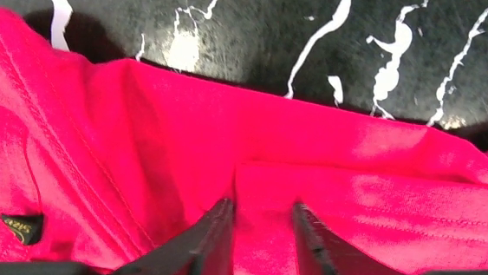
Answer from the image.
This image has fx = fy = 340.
Which way should the end effector shift to line up with the red cloth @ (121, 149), left or right? Answer in a sentence. To center on the red cloth, the arm must translate left.
The small dark size label @ (25, 227) is how far from the camera? Answer in a sentence. The camera is separated from the small dark size label @ (25, 227) by 15.2 cm.
remaining fingertip advance to the red cloth? Answer in a sentence. In the pointing direction, the distance still to close between the jaws and the red cloth is 1.3 cm.
How far apart sideways are the gripper tips and the small dark size label @ (25, 227), and in what direction? Answer in a sentence. The horizontal offset in the image from the tool tip to the small dark size label @ (25, 227) is 10.8 cm left.
